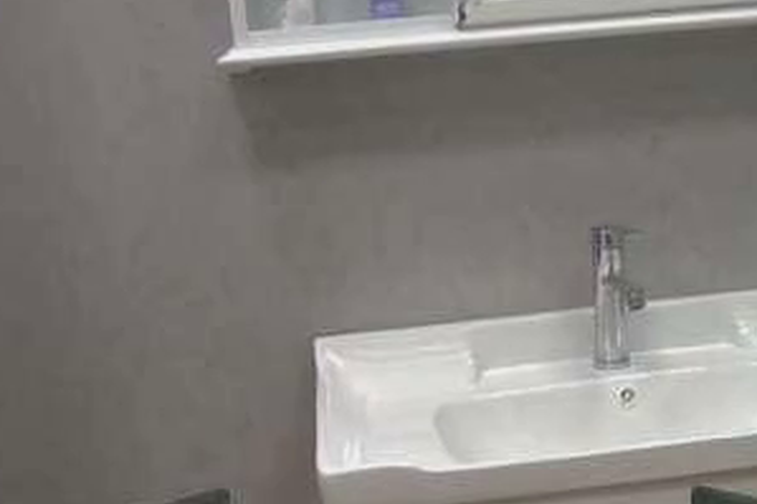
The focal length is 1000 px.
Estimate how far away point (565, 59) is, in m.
1.274
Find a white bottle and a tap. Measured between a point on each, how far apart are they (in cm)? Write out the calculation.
White bottle: pixel (297, 11), depth ≈ 116.0 cm
Tap: pixel (619, 297), depth ≈ 125.0 cm
Offset in the image plane ≈ 51.5 cm
Depth offset = 125.0 − 116.0 = 9.0 cm
Total distance = √(offset in the image plane² + depth offset²) = √(51.5² + 9.0²) = 52.3 cm
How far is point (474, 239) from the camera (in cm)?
130.2
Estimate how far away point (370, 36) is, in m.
1.173
